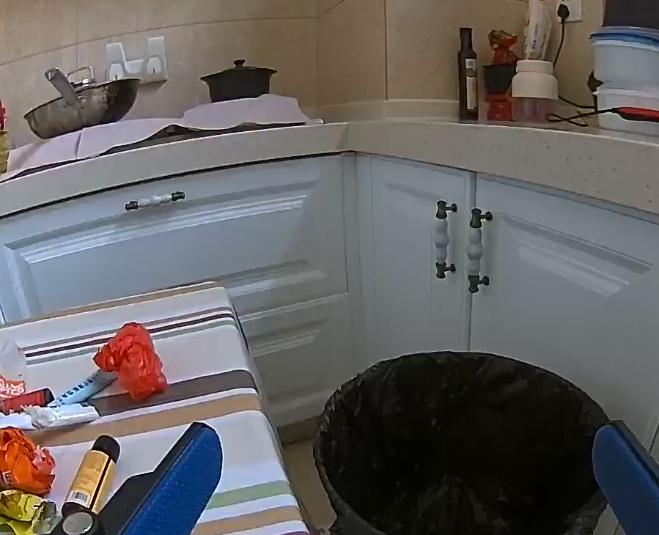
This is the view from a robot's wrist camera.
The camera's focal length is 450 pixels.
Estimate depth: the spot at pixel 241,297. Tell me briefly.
955 mm.
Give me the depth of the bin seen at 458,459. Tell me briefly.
It's about 482 mm away.
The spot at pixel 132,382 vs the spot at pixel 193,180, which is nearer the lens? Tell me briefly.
Going with the spot at pixel 132,382.
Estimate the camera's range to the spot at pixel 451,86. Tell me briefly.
Somewhere near 1031 mm.
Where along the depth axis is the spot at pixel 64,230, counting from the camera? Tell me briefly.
Roughly 777 mm from the viewpoint.
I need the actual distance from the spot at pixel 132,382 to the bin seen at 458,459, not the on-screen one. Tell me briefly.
They're about 371 mm apart.
